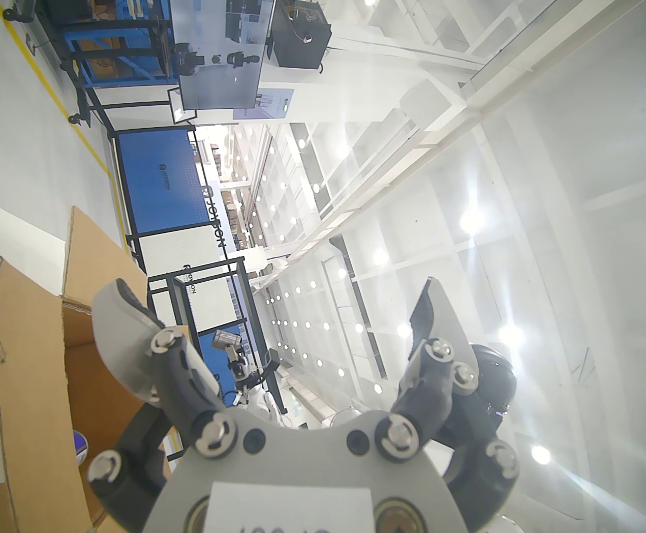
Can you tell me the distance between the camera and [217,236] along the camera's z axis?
3334 mm

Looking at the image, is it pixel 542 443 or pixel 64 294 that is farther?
pixel 542 443

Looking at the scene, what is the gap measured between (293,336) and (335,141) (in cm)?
482.2

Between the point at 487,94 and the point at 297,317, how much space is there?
18.772 feet

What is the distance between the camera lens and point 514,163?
2.913 meters

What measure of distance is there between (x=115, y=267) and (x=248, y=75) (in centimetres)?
278.1

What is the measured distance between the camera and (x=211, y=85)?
2.284 meters

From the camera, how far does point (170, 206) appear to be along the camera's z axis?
10.134ft

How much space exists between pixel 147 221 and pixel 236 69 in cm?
208.5

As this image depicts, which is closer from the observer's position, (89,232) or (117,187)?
(89,232)

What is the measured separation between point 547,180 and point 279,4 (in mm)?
3420

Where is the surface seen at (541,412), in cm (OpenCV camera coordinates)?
(267.7, 177.7, 288.3)

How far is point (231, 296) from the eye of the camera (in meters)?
3.158

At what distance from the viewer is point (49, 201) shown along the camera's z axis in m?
1.407

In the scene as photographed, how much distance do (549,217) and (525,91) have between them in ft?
4.764

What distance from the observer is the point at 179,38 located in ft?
5.843

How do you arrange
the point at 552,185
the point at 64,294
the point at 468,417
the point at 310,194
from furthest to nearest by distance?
the point at 310,194, the point at 552,185, the point at 64,294, the point at 468,417

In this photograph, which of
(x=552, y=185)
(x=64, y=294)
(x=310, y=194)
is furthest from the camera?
(x=310, y=194)

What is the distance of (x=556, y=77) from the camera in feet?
7.820

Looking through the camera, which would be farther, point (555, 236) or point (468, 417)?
point (555, 236)

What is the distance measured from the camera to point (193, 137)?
3.642 metres

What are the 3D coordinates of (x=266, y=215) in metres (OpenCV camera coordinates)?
(-1.402, -1.243, 5.941)

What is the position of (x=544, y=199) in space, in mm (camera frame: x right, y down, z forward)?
(2423, -731, 2667)
